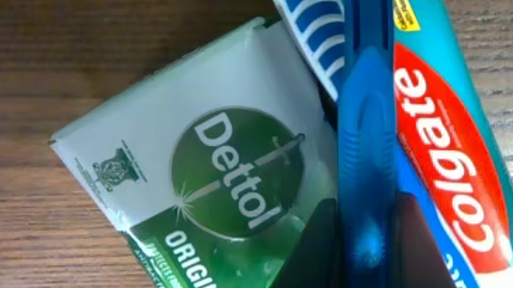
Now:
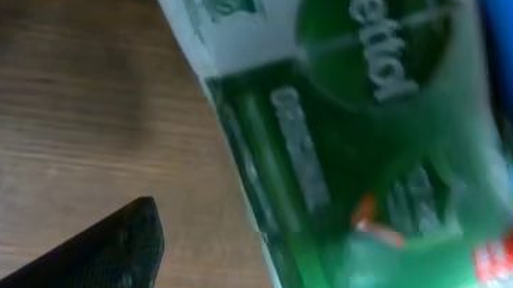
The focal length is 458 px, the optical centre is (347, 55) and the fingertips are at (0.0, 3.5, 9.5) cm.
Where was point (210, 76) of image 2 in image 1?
[121, 229]
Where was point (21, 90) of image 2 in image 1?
[12, 248]
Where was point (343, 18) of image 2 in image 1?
[208, 170]
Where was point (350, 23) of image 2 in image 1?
[215, 172]
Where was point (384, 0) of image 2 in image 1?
[237, 149]
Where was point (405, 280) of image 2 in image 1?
out of view
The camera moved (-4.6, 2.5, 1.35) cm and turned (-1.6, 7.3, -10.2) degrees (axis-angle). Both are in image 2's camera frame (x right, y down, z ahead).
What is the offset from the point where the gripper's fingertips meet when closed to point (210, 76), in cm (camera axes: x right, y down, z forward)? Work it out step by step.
In image 1: (121, 229)
Lens distortion: small
Without the rotation = (121, 229) rotated by (1.6, -7.3, 10.2) degrees = (17, 177)
Shift in x = 17 − 210 = -193 px
Pixels from centre = 17 − 347 = -330 px
Depth = (focal length × move right − pixels from centre × move ahead) ÷ shift = (458 × (-4.6) − (-330) × 1.35) ÷ (-193) = (-2106.8 − (-445.5)) ÷ (-193) = -1661.3 ÷ (-193) = 8.6 cm
Right of the camera = (x − centre x) × depth ÷ focal length = (210 − 347) × 8.6 ÷ 458 = -2.6 cm
Down from the camera = (y − centre y) × depth ÷ focal length = (76 − 55) × 8.6 ÷ 458 = 0.4 cm
Offset = (right, down, depth) − fingertips = (-2.6, 0.4, 8.6) − (0.0, 3.5, 9.5) = (-2.6, -3.1, -0.9) cm
Is that point where the fingertips would close? no
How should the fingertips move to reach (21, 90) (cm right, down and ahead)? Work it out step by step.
In image 1: (12, 248)
Lens distortion: small
Without the rotation = (12, 248) rotated by (1.6, -7.3, 10.2) degrees = (-115, 180)
Shift in x = -115 − 21 = -136 px
Pixels from centre = -115 − 347 = -462 px
Depth = (focal length × move right − pixels from centre × move ahead) ÷ shift = (458 × (-4.6) − (-462) × 1.35) ÷ (-136) = (-2106.8 − (-623.7)) ÷ (-136) = -1483.1 ÷ (-136) = 10.9 cm
Right of the camera = (x − centre x) × depth ÷ focal length = (21 − 347) × 10.9 ÷ 458 = -7.8 cm
Down from the camera = (y − centre y) × depth ÷ focal length = (90 − 55) × 10.9 ÷ 458 = 0.8 cm
Offset = (right, down, depth) − fingertips = (-7.8, 0.8, 10.9) − (0.0, 3.5, 9.5) = (-7.8, -2.7, 1.4) cm
Is that point where the fingertips would close? no
